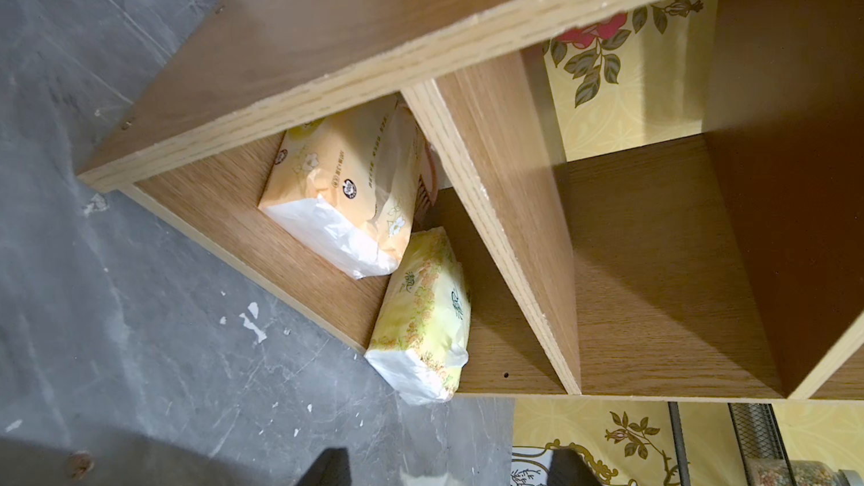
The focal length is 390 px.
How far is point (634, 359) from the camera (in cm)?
32.8
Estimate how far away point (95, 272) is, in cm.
17.3
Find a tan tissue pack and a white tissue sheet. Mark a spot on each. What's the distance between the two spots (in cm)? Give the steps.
Tan tissue pack: pixel (342, 182), depth ≈ 22.9 cm
White tissue sheet: pixel (311, 220), depth ≈ 23.0 cm
Gap in the image plane ≈ 2.8 cm
Depth gap = 23.0 - 22.9 = 0.1 cm
Distance = sqrt(gap in the image plane^2 + depth gap^2) = sqrt(2.8^2 + 0.1^2) = 2.8 cm
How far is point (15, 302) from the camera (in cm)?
15.0
